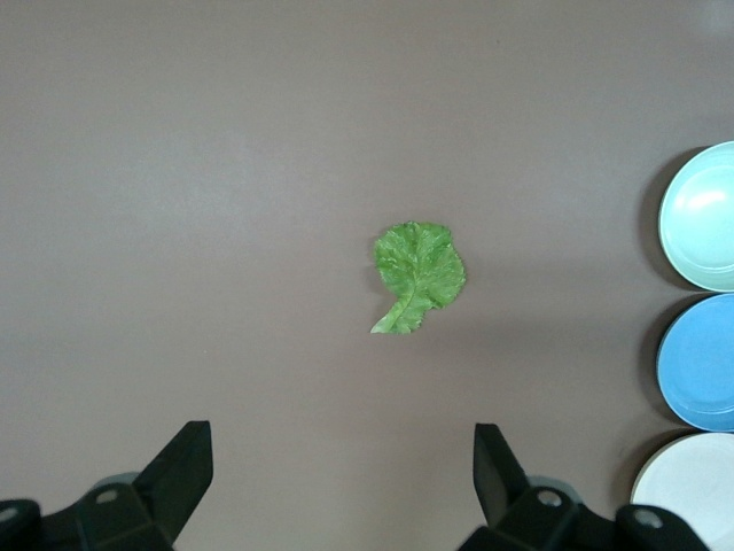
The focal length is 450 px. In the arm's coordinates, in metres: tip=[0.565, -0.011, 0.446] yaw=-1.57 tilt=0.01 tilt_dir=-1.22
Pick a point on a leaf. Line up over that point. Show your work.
Leaf: pixel (416, 257)
Going straight down, the gripper lands at: (360, 298)
Gap right in the image ≈ 0.076 m
Gap up in the image ≈ 0.054 m
Image right, in the arm's axes = (cos(yaw), sin(yaw)) = (cos(-1.57), sin(-1.57)) = (0.001, -1.000)
Image up, in the arm's axes = (-sin(yaw), cos(yaw)) = (1.000, 0.001)
Move = gap right * image right + gap up * image up = 0.076 * (0.001, -1.000) + 0.054 * (1.000, 0.001) = (0.054, -0.076) m
Goal = tip + move = (0.565, -0.011) + (0.054, -0.076) = (0.619, -0.087) m
Length of the move = sqrt(0.054^2 + (-0.076)^2) = 0.093 m
Lined up before the move (within 0.02 m)? 0.093 >= 0.02, so no
